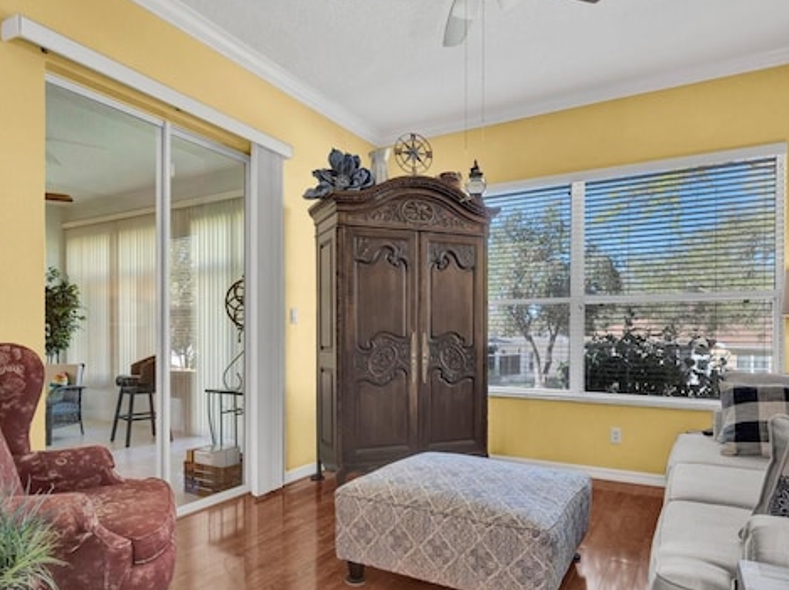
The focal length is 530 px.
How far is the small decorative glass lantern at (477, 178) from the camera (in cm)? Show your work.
Edge pixels: (477, 160), (471, 196)
Actual size ~ 22.4 cm
Apparent size = sqrt((477 - 471)**2 + (196 - 160)**2) = 36 px
Distance = focal length * actual size / apparent size = 530 * 22.4 / 36 = 329.8 cm
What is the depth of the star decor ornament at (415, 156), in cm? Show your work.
Edge pixels: (413, 132), (413, 175)
Actual size ~ 32.1 cm
Apparent size = 175 - 132 = 43 px
Distance = focal length * actual size / apparent size = 530 * 32.1 / 43 = 395.7 cm
